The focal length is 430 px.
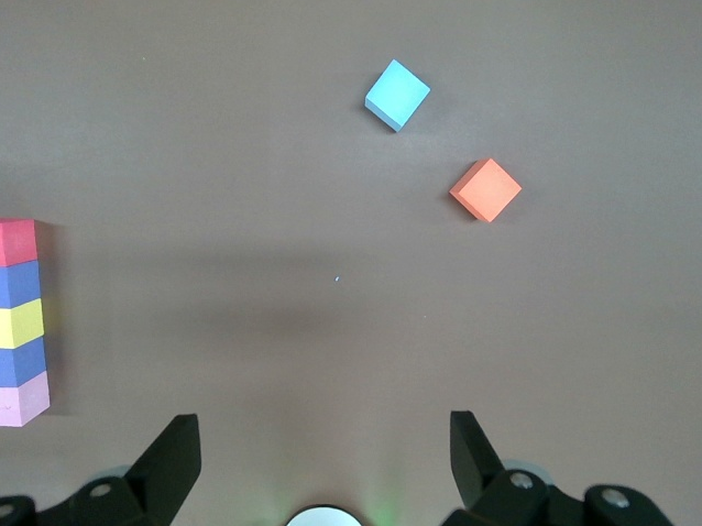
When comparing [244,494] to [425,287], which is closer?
[425,287]

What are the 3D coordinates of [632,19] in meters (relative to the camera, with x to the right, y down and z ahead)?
(0.381, -0.330, 0.571)

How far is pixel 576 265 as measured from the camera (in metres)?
0.632

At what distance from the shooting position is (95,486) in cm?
10.3

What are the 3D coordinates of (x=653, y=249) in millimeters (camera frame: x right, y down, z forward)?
(450, -20, 625)

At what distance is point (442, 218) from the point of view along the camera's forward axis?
0.625 metres

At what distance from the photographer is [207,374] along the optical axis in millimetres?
676

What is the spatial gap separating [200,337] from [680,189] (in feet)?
2.456

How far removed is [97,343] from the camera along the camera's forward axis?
0.671 m

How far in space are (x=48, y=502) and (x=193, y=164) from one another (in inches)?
24.89

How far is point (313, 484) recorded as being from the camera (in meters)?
0.709

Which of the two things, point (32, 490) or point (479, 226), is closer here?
point (479, 226)

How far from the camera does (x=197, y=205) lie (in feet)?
2.062

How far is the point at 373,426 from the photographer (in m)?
0.687

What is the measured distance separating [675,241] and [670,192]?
0.074 metres

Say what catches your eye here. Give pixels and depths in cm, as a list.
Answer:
- orange cube [485, 189]: 56.0 cm
- light blue cube [396, 95]: 54.3 cm

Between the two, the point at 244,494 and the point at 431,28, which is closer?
the point at 431,28

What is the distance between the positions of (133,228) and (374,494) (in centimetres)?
57.8
